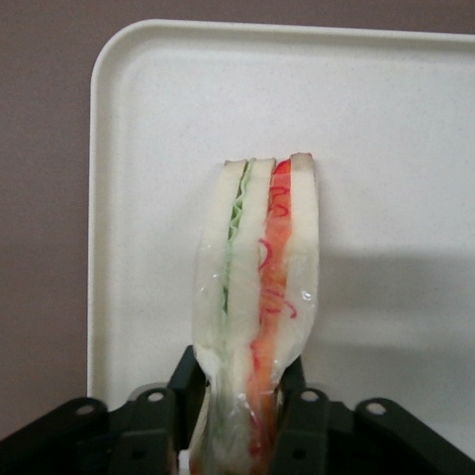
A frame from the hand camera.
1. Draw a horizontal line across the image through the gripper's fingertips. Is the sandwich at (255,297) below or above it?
Above
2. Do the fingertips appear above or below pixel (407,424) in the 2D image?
Above
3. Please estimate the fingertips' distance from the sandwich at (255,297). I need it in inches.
Roughly 1.7in
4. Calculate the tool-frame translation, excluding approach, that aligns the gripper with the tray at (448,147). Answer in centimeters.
Right by 10.3cm and up by 9.4cm
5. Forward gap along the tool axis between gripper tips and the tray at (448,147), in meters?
Roughly 0.048m
